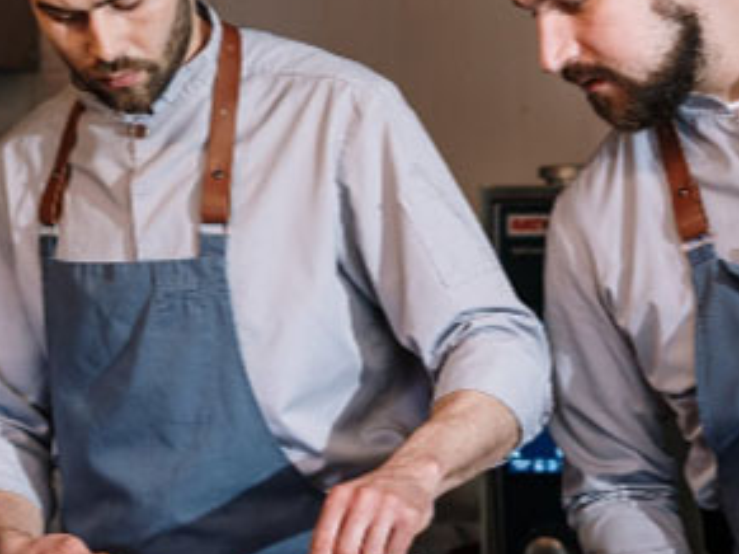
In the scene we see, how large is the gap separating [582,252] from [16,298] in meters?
0.61

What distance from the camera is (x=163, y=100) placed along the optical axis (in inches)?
98.0

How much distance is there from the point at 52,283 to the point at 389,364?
1.17ft

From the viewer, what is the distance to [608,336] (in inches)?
97.1

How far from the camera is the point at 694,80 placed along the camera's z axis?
2366 mm

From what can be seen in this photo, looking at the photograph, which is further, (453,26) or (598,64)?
(453,26)

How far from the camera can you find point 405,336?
7.92 ft

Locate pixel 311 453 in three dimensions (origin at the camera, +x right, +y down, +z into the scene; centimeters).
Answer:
(-6, 18, 244)

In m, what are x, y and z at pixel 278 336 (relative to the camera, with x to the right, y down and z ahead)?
(-0.09, 0.06, 2.43)

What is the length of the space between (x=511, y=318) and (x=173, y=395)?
35 cm

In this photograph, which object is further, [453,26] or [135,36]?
[453,26]

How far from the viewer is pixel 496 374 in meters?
2.29

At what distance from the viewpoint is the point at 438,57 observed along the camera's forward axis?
4.03 m

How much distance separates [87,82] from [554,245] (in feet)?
1.63

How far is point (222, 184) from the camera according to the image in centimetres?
246

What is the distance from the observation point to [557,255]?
8.16 ft

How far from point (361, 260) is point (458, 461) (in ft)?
1.12

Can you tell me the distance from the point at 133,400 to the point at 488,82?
1.67 metres

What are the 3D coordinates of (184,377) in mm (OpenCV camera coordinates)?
(-182, 99, 2436)

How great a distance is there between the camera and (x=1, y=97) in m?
4.24
